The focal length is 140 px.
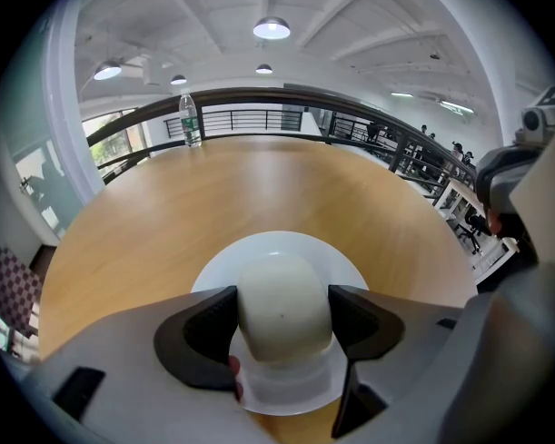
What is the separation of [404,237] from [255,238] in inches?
8.65

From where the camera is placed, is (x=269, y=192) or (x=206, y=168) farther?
(x=206, y=168)

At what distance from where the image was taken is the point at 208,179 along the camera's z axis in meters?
0.25

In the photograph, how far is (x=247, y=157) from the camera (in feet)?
1.14

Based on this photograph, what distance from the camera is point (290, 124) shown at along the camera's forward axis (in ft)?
16.77

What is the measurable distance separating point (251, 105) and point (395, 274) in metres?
6.52

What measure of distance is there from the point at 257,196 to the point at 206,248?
111mm

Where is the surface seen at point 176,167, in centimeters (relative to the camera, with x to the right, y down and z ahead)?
(-26.9, -14.3, 30.3)

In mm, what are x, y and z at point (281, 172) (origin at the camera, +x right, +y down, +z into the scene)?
(8, -108, 285)

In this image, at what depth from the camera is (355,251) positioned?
0.15m

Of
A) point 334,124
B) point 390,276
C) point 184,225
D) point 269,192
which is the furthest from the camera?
point 334,124

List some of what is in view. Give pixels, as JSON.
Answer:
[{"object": "saucer", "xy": [263, 254]}, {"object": "clear water bottle", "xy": [186, 107]}]

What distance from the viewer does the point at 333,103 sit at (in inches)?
20.42

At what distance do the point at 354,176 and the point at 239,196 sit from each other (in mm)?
275

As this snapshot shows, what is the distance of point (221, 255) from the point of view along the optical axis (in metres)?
0.13

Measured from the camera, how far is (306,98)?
501 millimetres

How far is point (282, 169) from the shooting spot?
0.29 metres

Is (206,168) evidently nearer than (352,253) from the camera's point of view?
No
